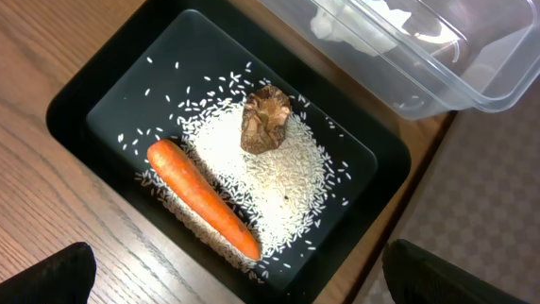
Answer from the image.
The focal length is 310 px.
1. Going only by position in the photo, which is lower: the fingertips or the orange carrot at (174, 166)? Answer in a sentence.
The fingertips are lower in the photo.
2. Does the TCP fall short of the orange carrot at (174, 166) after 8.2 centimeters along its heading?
Yes.
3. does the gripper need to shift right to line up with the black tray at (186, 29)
No.
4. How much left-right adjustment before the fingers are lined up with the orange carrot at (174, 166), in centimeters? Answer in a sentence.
I need to move sideways to line up with the orange carrot at (174, 166), and the move is 5.6 centimeters left.
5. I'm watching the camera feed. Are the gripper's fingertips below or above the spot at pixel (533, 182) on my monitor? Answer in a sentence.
The gripper's fingertips appear below the spot at pixel (533, 182) in the photo.
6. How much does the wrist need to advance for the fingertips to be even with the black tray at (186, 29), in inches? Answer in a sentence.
Depth-wise, along the approach, the black tray at (186, 29) lies in front of the fingers by 10.1 inches.
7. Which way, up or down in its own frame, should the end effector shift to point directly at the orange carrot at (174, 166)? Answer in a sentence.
To aim directly at the orange carrot at (174, 166), the end effector must shift, in its own frame, down.
